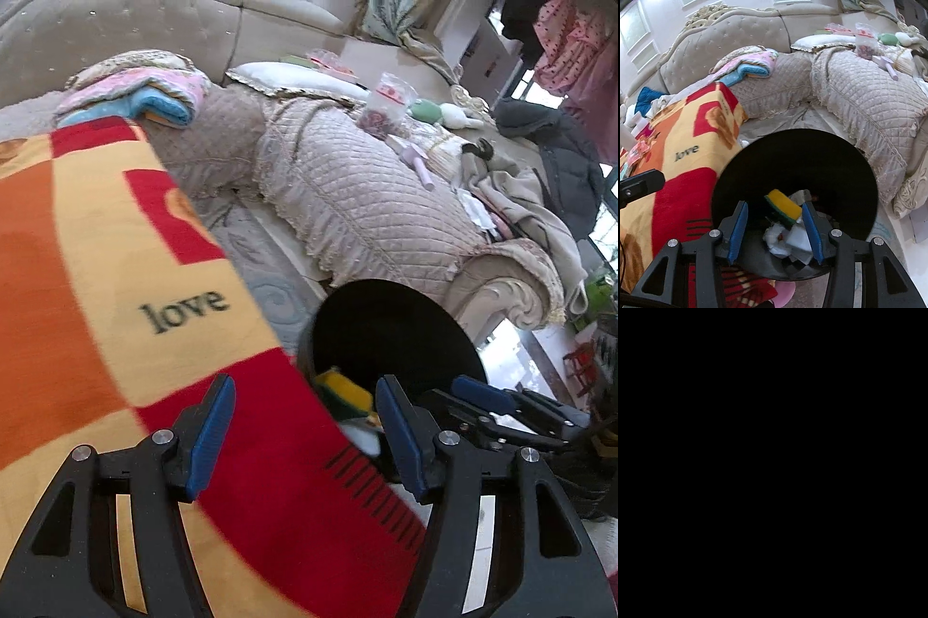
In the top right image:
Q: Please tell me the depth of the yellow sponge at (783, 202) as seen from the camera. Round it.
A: ~23 centimeters
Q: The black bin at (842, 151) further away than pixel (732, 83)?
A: no
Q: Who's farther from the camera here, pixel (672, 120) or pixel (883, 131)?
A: pixel (883, 131)
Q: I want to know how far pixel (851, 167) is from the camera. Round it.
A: ~18 centimeters
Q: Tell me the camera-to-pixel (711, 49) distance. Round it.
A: ~109 centimeters
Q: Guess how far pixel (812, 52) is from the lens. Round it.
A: ~94 centimeters
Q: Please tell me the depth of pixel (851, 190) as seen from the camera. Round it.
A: ~18 centimeters
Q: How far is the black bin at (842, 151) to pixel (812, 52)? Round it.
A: ~114 centimeters
